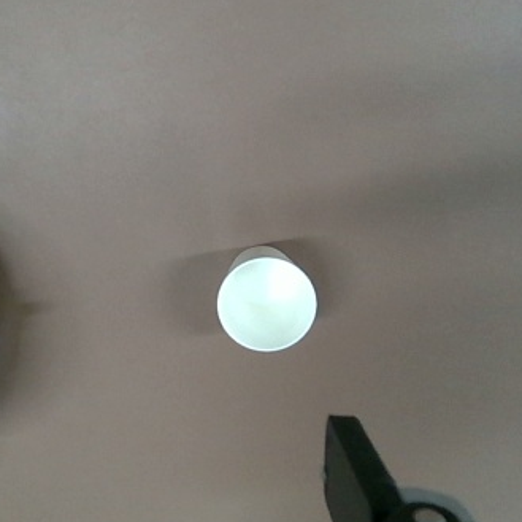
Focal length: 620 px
### Measure the gap from the fingertips to the white cup. In cm, please.
32.4

